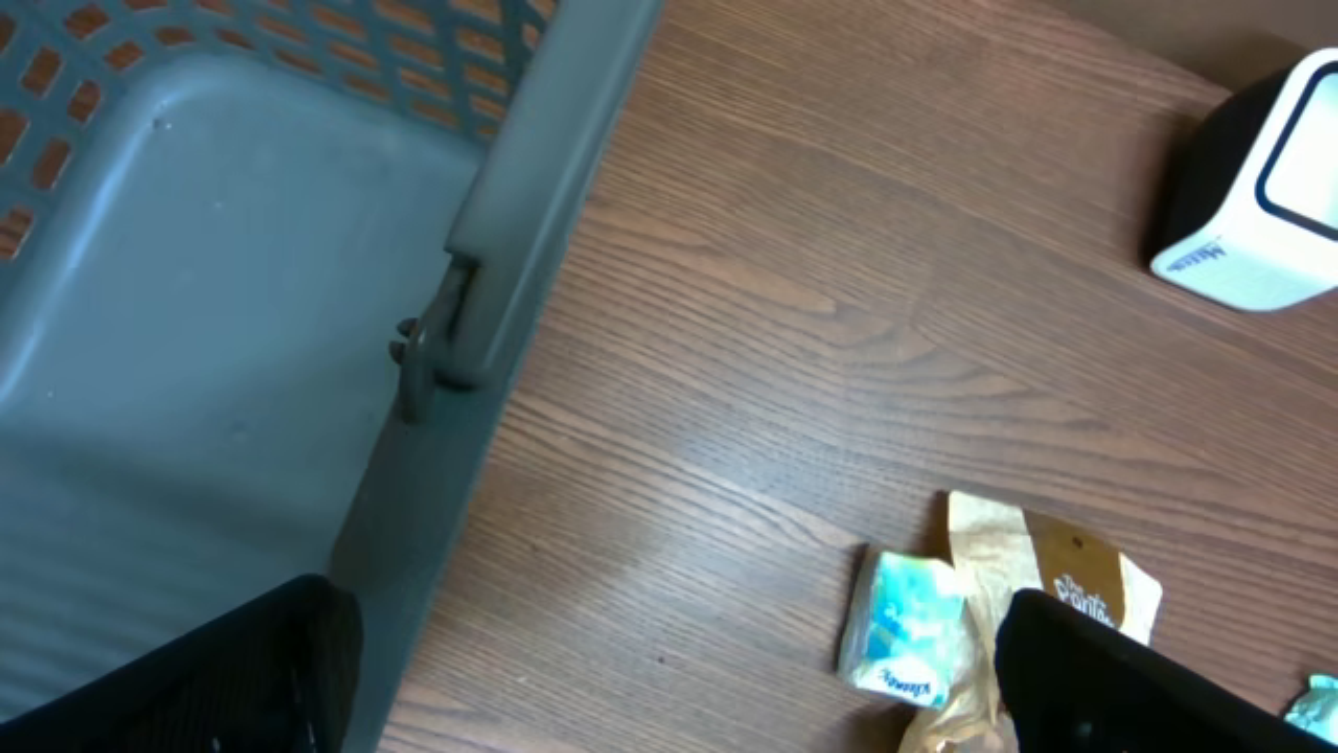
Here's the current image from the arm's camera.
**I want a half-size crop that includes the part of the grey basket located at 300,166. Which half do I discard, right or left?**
Right

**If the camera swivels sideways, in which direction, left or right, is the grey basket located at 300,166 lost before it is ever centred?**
Right

